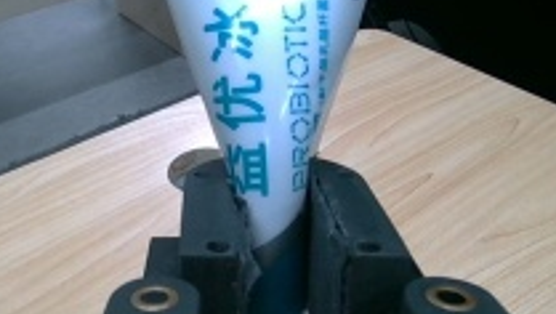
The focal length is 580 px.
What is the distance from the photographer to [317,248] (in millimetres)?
92

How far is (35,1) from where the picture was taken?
4.222ft

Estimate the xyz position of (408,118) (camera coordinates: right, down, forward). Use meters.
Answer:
(0.094, -0.028, 0.439)

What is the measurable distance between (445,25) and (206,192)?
1305mm

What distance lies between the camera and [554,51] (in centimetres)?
113.5

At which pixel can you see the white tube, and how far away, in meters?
(264,17), 0.082 meters

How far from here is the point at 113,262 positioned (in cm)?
32.4

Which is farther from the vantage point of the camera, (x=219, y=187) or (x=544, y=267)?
(x=544, y=267)

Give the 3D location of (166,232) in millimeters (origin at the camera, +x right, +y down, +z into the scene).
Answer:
(-68, 46, 342)

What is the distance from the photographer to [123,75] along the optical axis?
170.3cm

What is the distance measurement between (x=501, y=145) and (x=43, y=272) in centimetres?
31.0

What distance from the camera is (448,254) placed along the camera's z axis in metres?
0.333

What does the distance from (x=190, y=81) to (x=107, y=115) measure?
0.884ft

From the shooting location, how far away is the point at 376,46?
1.744 feet

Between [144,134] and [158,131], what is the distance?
0.010m

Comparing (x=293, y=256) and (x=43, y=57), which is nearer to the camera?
(x=293, y=256)

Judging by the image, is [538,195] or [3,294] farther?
[538,195]

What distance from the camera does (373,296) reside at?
0.258ft
